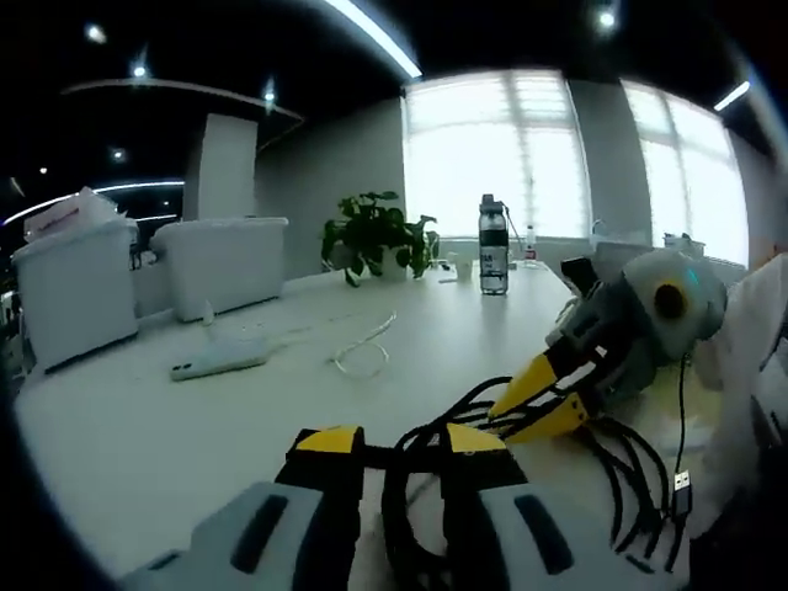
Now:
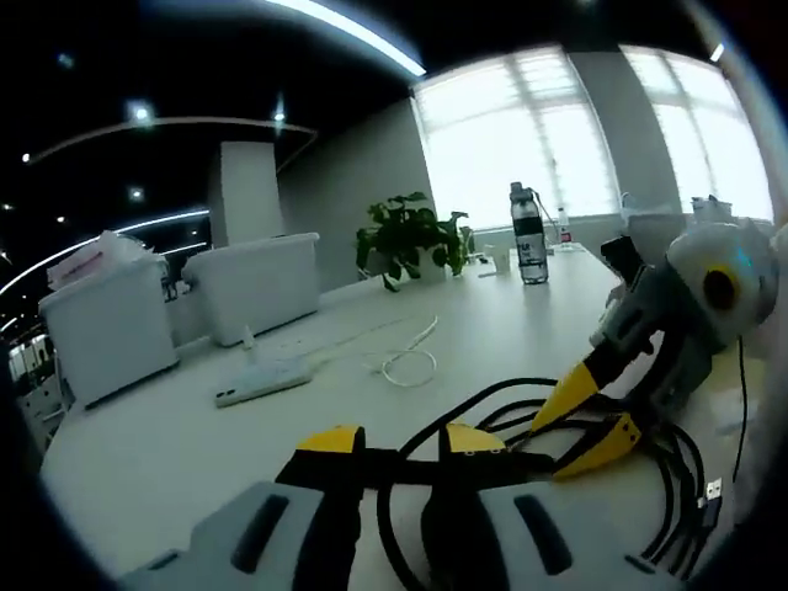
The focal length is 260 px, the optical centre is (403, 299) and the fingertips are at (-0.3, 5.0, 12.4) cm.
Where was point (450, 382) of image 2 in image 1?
[400, 377]
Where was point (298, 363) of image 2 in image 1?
[257, 345]
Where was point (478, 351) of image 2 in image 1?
[432, 352]
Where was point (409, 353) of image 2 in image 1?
[363, 346]
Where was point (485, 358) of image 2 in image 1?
[438, 360]
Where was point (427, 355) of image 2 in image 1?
[380, 349]
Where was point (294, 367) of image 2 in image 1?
[253, 348]
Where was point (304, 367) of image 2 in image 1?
[262, 349]
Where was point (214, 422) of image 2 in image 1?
[170, 395]
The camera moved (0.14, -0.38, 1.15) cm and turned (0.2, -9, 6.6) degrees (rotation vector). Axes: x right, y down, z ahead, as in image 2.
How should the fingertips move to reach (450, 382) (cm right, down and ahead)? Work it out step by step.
Match in image 1: (400, 377)
Lens distortion: small
With the camera's turn undone = (400, 377) rotated by (-0.2, 9, -6.6) degrees = (450, 376)
Shift in y = 376 − 382 = -6 px, too small to triangulate
Estimated depth ≈ 25.0 cm
Right of the camera ≈ 4.7 cm
Down from the camera ≈ 8.3 cm
From the fingertips = (right, down, depth) − fingertips = (4.7, 8.3, 25.0) − (-0.3, 5.0, 12.4) = (5.0, 3.3, 12.6) cm
Would the fingertips close on that exact spot? no
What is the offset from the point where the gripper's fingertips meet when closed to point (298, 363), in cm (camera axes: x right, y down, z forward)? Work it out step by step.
Match in image 1: (257, 345)
Lens distortion: too large to triangulate
Estimated depth ≈ 34.4 cm
Right of the camera ≈ -15.0 cm
Down from the camera ≈ 9.2 cm
From the fingertips = (right, down, depth) − fingertips = (-15.0, 9.2, 34.4) − (-0.3, 5.0, 12.4) = (-14.7, 4.2, 22.0) cm
Would the fingertips close on that exact spot? no
